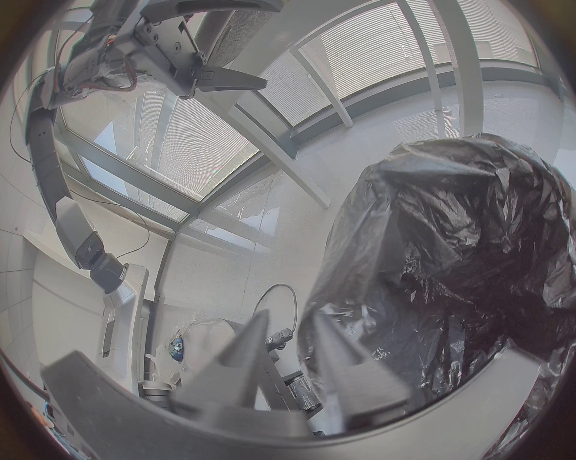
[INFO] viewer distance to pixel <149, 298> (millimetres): 2039
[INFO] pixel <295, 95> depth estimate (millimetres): 542
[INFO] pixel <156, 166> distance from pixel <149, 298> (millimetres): 2361
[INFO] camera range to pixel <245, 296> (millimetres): 542
